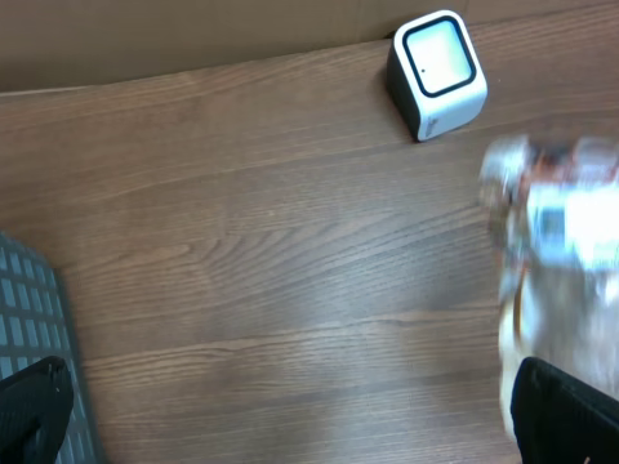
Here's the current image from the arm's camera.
[request] Between the surface at <47, 217> and the surface at <485, 425>, what's closest to the camera?
[reply] The surface at <485, 425>.
[request] camera to the surface at <71, 203> distance pls
No need to be exact.
[reply] 0.53 metres.
[request] Which of the two, the surface at <54, 429> or the surface at <98, 307>, is further from the camera?
[reply] The surface at <98, 307>.
[request] How much distance separates the camera from the surface at <292, 290>? No need to be exact.
[reply] 0.50 metres.
